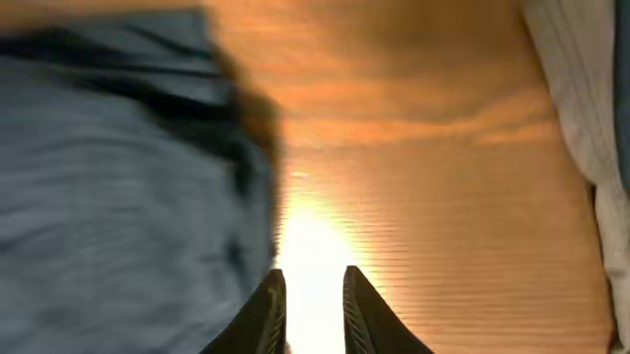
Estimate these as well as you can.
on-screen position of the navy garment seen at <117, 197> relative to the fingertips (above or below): above
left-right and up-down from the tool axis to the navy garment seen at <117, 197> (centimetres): left by 16.2, down by 5.4
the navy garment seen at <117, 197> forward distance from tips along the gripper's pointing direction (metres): 0.159
